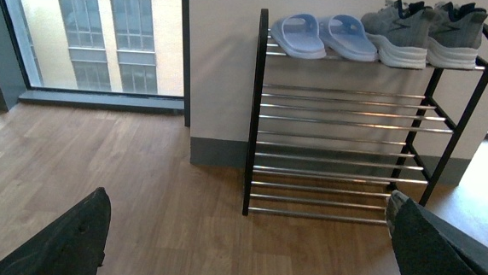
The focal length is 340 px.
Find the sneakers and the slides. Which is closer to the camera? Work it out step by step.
Sneakers: pixel (398, 34), depth: about 68.4 cm
Slides: pixel (299, 35), depth: about 76.6 cm
Compare the depths: 68.4 < 76.6
Closer to the camera: sneakers
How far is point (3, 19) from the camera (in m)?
1.44
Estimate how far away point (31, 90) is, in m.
1.62
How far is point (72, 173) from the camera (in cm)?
114.1
